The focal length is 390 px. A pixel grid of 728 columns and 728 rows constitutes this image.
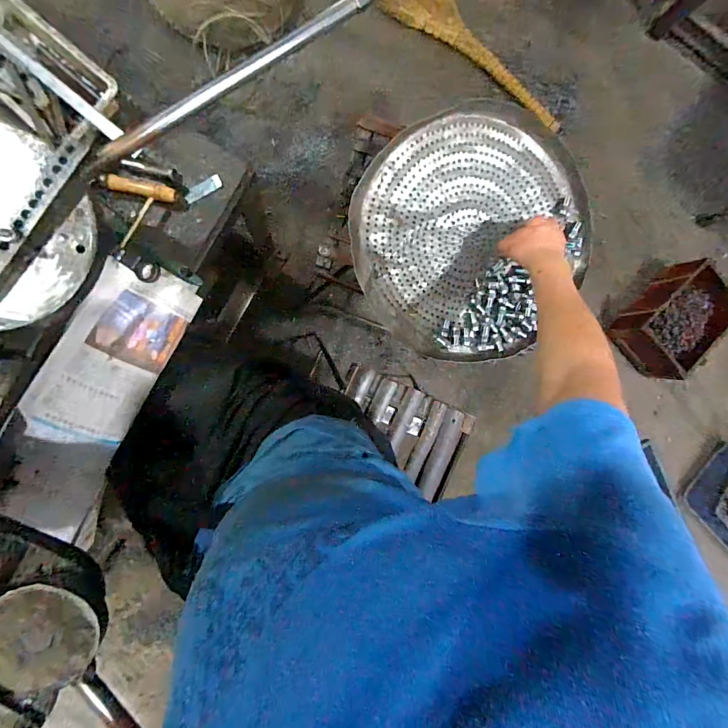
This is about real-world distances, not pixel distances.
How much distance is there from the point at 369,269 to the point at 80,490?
19.70 inches

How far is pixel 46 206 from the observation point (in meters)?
0.351

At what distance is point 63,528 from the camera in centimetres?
49.7

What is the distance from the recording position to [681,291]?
4.202ft

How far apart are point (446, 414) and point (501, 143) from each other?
1.504 feet

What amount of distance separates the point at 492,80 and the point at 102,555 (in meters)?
1.691

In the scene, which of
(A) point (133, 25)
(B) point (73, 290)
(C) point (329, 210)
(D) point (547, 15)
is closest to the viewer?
(B) point (73, 290)

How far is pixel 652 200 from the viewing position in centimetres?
141.3

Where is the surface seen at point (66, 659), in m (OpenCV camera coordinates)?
(-0.272, 0.270, 0.353)

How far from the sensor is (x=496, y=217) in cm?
63.7

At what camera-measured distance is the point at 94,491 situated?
0.520 metres

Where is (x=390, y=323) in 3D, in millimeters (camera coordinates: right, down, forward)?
(41, -62, 591)

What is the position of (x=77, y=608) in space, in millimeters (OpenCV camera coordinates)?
(-262, 224, 353)

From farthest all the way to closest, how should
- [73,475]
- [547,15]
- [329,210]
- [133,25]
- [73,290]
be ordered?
[547,15] > [133,25] > [329,210] > [73,475] > [73,290]

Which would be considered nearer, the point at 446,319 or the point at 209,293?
the point at 209,293

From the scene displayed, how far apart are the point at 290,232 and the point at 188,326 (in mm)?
203

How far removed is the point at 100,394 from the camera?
1.604 ft

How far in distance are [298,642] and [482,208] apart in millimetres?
629

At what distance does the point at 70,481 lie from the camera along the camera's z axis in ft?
1.638

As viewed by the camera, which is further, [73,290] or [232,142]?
[232,142]

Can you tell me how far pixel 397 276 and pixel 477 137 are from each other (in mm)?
252

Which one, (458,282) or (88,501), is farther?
(458,282)

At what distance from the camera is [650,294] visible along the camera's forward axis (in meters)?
1.344
